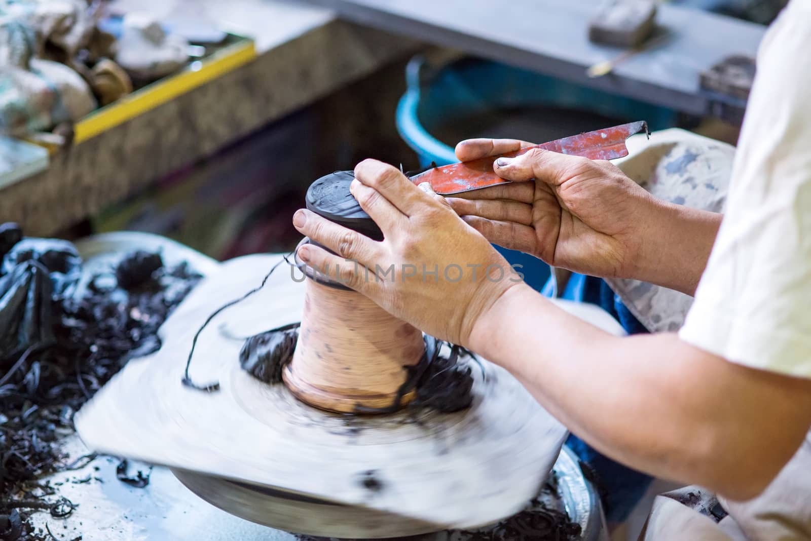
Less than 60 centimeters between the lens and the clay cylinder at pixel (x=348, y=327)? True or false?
false
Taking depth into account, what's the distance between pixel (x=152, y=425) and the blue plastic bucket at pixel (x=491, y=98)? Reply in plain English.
I get 99.1 centimeters.
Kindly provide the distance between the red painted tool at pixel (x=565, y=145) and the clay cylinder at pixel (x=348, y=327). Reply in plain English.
About 23.1 centimeters, straight-line.
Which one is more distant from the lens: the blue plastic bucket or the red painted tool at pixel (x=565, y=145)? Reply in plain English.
The blue plastic bucket, I'd say.
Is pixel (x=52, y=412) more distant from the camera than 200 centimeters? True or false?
false
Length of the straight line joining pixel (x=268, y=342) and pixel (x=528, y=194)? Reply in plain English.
Close to 24.6 centimeters.
